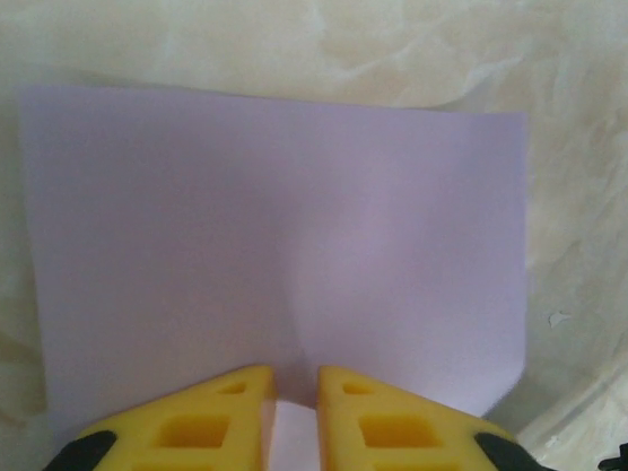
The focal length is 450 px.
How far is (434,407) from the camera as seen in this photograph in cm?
7.4

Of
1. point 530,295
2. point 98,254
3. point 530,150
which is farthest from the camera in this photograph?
point 530,295

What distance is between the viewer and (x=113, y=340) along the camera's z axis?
7.1 cm

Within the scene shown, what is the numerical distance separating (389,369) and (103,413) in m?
0.07

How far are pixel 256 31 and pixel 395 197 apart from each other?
46 mm

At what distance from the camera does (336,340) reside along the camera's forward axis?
0.10 metres

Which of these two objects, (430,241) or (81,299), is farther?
(430,241)

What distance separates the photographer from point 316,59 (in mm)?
77

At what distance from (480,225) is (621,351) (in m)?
0.16

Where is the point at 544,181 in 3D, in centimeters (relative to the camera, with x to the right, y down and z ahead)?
(6.8, -1.6, 13.4)

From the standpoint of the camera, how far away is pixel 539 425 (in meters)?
0.19

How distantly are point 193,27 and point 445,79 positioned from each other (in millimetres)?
57

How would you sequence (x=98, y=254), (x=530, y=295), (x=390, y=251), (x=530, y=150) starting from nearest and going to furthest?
1. (x=98, y=254)
2. (x=390, y=251)
3. (x=530, y=150)
4. (x=530, y=295)

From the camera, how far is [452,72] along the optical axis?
0.321ft

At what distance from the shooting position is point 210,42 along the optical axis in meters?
0.07

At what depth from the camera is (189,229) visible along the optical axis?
0.238 feet

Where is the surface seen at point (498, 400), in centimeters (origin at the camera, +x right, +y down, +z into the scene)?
(6.5, 5.8, 16.0)

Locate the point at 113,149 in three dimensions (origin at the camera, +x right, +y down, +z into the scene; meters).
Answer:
(-0.029, -0.012, 0.062)

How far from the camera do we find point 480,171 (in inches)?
4.46

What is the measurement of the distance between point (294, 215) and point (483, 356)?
91 millimetres

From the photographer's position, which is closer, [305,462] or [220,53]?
[220,53]

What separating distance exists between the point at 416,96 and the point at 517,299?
8.3cm

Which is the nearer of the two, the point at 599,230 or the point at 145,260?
the point at 145,260
